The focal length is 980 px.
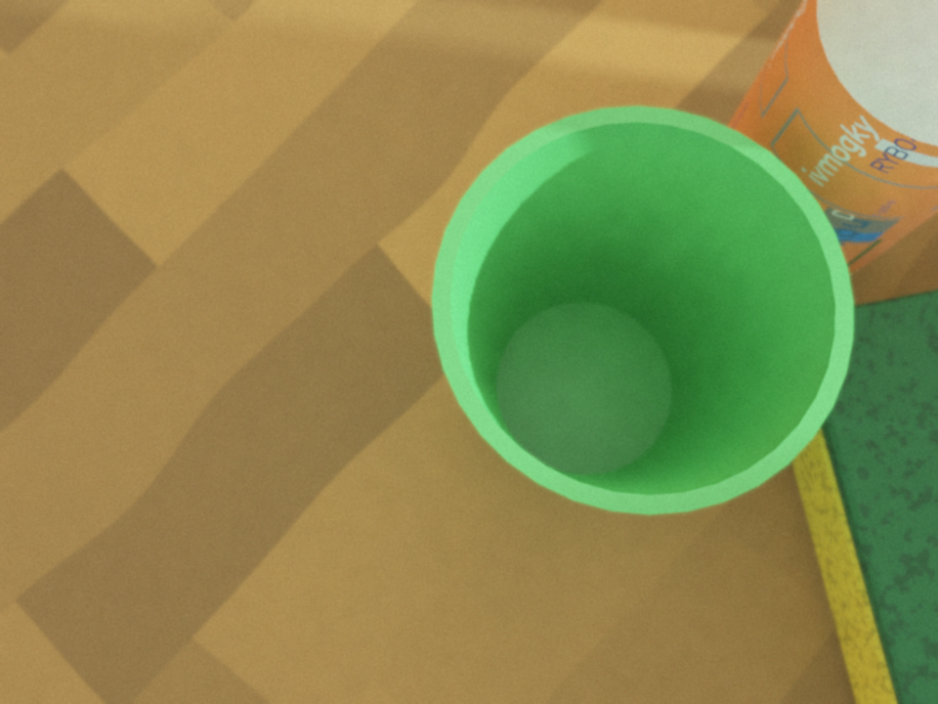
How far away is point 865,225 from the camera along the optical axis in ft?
0.64

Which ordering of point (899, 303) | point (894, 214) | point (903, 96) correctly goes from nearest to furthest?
point (903, 96)
point (894, 214)
point (899, 303)

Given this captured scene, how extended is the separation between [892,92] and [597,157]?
50mm

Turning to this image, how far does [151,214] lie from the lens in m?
0.25

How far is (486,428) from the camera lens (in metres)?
0.16

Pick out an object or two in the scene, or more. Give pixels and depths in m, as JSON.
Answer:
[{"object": "cup", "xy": [643, 310], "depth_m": 0.234}]

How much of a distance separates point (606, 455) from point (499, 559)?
0.04 metres

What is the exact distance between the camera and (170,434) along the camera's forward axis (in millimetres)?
238

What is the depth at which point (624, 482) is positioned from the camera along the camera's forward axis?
191mm

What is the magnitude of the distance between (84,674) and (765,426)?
16.3cm

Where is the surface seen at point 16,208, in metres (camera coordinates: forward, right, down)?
(0.250, -0.116, -0.037)

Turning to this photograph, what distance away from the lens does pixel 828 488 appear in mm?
217

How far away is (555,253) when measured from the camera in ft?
0.69

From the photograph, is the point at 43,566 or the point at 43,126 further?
the point at 43,126

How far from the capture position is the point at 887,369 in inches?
8.34

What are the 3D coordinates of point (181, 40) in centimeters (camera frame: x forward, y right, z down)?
(26.0, -7.6, -8.3)

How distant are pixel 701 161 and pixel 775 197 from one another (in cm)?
1.5

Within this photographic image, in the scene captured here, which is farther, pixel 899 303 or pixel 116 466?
pixel 116 466
